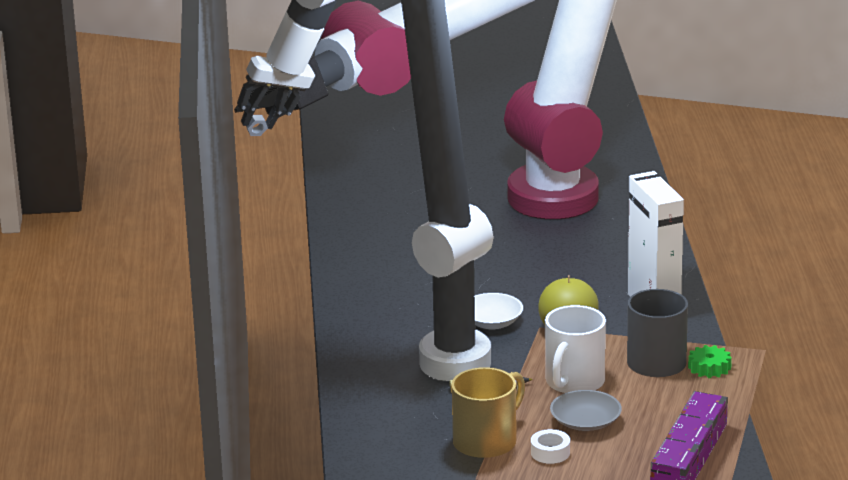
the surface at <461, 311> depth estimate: 3.32 metres
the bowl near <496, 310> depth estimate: 3.51 metres
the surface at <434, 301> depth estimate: 3.34 metres
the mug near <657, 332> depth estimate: 3.32 metres
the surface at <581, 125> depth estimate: 3.71 metres
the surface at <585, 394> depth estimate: 3.29 metres
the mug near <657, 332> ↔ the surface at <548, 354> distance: 0.14 metres
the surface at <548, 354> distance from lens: 3.32 metres
